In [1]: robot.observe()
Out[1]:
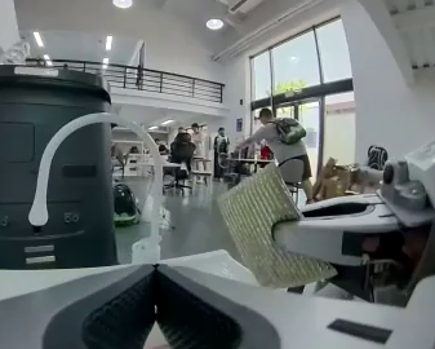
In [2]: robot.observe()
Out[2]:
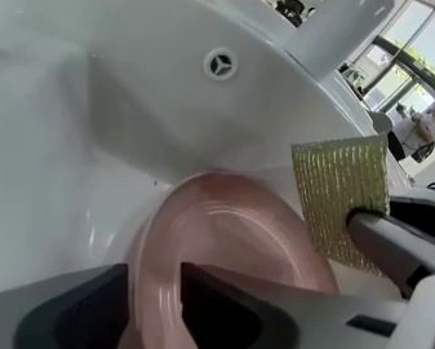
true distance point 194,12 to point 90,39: 8 centimeters
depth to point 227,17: 13 centimeters
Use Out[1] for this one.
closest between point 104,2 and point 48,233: point 48,233
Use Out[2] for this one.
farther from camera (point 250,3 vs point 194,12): point 250,3
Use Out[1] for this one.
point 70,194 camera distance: 50 centimeters
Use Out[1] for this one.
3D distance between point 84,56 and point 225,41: 427 centimeters
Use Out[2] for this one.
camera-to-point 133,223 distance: 14 centimeters
